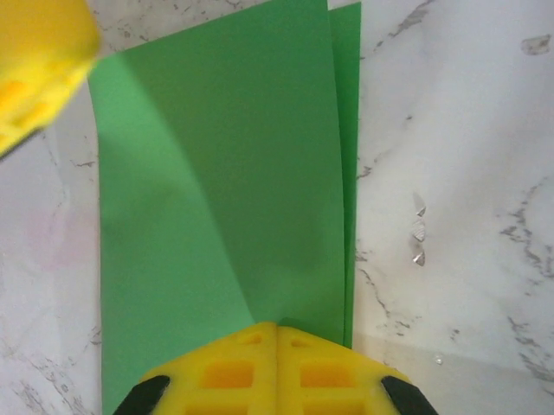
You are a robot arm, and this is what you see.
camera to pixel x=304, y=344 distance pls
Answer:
Depth: 8 centimetres.
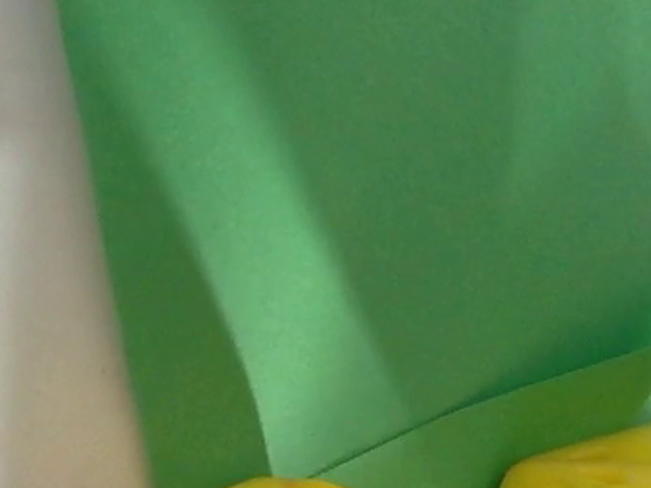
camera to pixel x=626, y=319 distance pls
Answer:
Depth: 12 centimetres.
